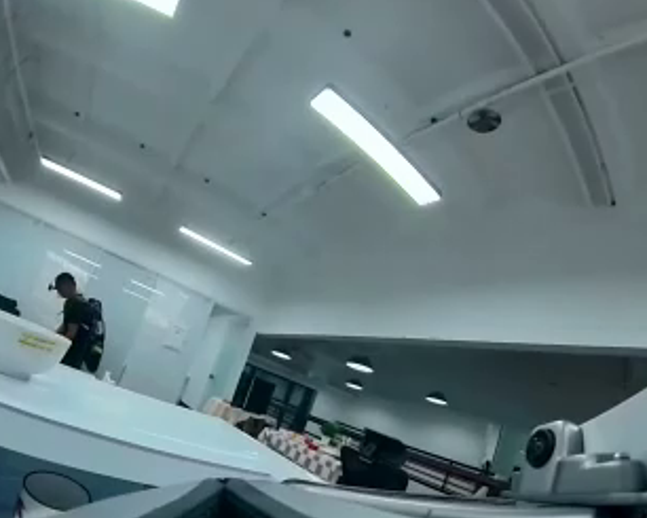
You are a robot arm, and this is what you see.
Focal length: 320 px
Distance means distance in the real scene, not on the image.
straight-line distance pixel (178,385) to pixel (79,242)	287 cm
shallower of pixel (360,451) and pixel (178,385)	pixel (360,451)
pixel (307,157) observed depth	380 cm
3D distance between pixel (390,423) and the cup near (15,341)	743 cm
the cup near (15,341) camera range	17 cm
which farther pixel (79,242) or pixel (392,62)	pixel (79,242)
